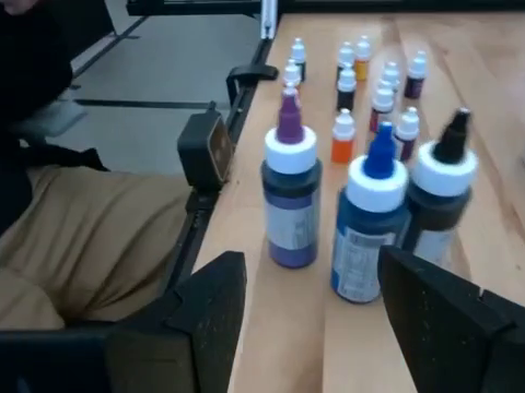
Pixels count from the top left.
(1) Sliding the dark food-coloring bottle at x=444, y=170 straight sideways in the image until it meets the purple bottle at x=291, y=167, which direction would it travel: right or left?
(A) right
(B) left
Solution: (B)
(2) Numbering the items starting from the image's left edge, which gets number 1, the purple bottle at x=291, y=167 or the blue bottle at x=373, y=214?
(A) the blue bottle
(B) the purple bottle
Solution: (B)
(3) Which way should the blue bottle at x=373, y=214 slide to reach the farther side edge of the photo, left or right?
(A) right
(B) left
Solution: (B)
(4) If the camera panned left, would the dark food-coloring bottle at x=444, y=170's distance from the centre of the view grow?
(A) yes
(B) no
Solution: (A)
